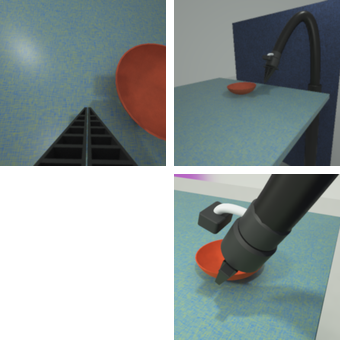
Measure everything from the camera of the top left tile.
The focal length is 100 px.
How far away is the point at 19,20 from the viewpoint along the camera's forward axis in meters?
0.28

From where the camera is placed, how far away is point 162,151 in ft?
0.60

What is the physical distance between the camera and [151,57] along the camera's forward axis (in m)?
0.23

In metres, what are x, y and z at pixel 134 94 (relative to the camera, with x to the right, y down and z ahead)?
(0.116, 0.025, 0.216)

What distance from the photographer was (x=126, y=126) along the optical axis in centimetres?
19.6

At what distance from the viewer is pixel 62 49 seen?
252 millimetres

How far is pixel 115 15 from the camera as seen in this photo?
0.31 meters

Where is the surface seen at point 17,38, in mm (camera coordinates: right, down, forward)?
(-161, -110, 257)

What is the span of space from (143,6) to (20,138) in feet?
1.65

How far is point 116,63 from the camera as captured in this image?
24.6cm

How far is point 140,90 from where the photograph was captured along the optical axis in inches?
8.66

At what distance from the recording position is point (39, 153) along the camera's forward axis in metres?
0.17

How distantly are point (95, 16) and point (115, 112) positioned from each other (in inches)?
11.21

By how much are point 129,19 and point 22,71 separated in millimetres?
339

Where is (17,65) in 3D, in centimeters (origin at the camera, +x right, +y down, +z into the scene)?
(-14.6, -4.0, 23.2)

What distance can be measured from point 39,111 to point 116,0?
1.365 ft
